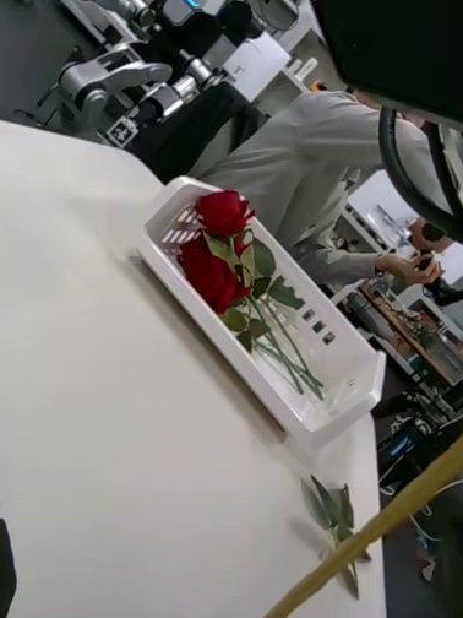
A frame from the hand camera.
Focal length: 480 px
Q1. Point (310, 476) and point (180, 55): which is further from the camera? Answer in a sentence.
A1. Measured from the camera, the farther of point (310, 476) and point (180, 55) is point (180, 55).

Q2. how far away is point (173, 66) from point (310, 476)
(in m) Answer in a sentence.
A2. The segment joining point (310, 476) and point (173, 66) has a length of 1.96m.

Q3. What's the distance to point (119, 289) from the camera position in m? Answer in a sentence.
A3. From the lens, point (119, 289) is about 0.54m away.

Q4. what depth is point (181, 102) at
(in m) Answer in a sentence.
A4. The range from the camera to point (181, 102) is 1.94m.

